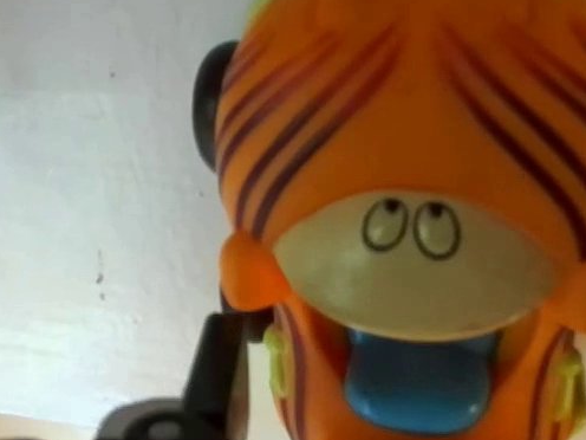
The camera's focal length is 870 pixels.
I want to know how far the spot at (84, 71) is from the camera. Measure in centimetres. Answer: 21.0 centimeters.
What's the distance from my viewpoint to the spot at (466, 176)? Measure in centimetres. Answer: 13.6 centimeters.
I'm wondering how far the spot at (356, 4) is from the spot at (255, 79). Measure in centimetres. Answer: 2.1 centimeters.
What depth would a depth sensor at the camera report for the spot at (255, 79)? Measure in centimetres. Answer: 14.8 centimeters.
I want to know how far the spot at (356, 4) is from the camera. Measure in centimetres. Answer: 14.3 centimeters.
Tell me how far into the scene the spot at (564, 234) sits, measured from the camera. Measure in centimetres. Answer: 13.8 centimeters.
